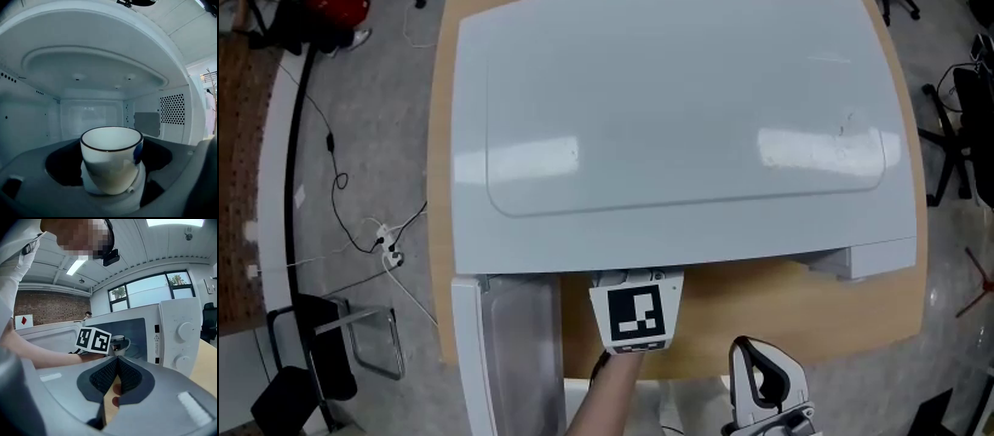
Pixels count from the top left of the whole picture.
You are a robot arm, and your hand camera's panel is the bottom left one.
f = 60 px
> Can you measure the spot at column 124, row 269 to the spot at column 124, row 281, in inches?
18.5
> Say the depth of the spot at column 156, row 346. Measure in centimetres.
15.3
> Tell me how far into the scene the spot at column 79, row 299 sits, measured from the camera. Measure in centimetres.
304.1
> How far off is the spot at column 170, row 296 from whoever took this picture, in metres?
1.450
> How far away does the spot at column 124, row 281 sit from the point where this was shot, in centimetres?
226.2
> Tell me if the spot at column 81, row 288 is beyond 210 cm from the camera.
Yes.
